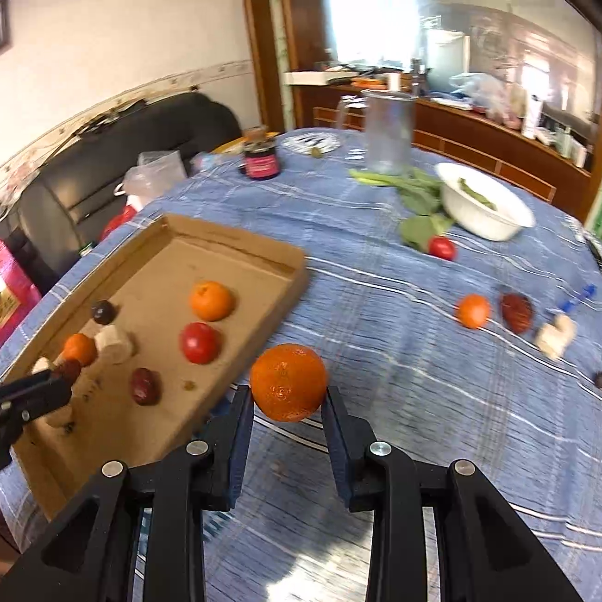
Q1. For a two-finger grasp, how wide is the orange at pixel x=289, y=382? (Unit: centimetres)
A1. approx. 3.2 centimetres

